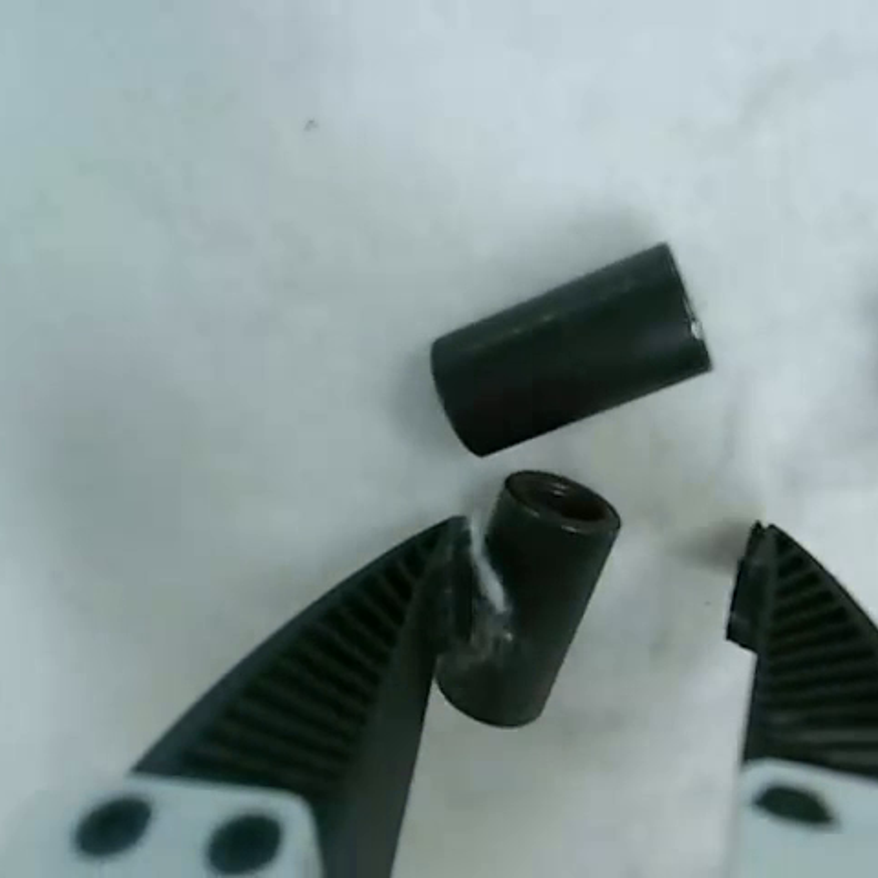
the black sleeve, width
Report lengths in centimeters.
1.8 centimetres.
How long is the black sleeve, measured along its longest visible side? Report lengths in centimeters.
4.2 centimetres.
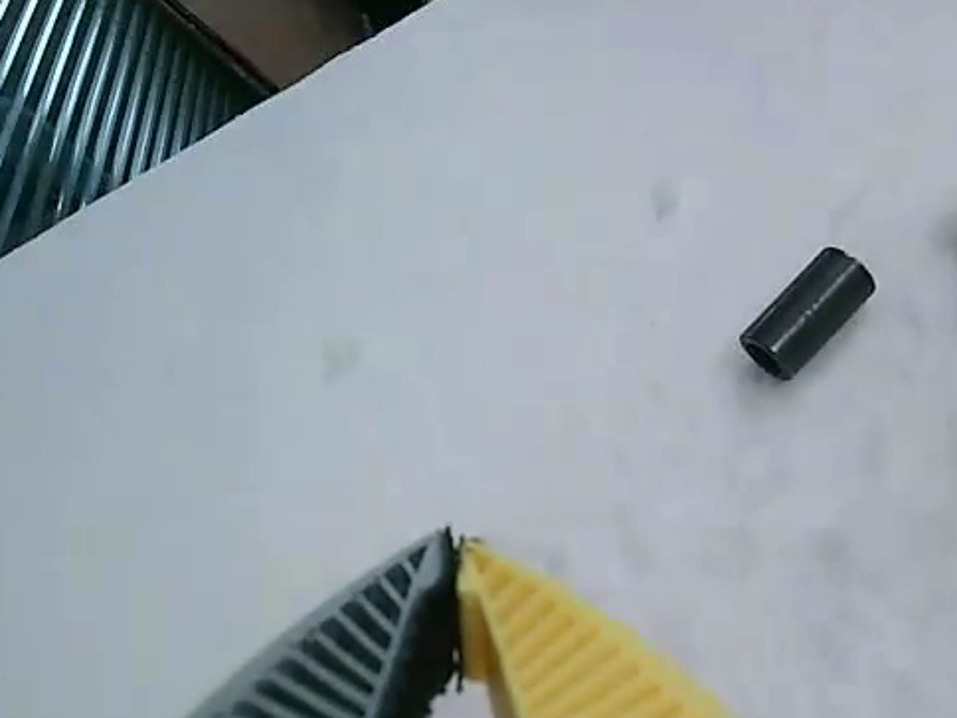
the loose black sleeve, width
Report lengths in centimeters.
1.8 centimetres.
How long is the loose black sleeve, measured along its longest visible side? Report lengths in centimeters.
3.9 centimetres.
